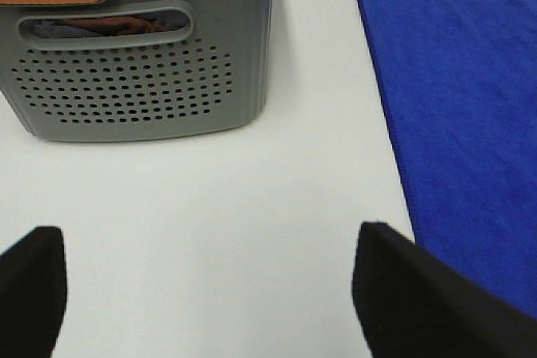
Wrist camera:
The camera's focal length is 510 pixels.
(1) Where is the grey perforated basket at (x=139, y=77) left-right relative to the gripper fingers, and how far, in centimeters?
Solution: 4.9cm left
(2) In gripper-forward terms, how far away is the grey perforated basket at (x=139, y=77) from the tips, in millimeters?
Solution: 280mm
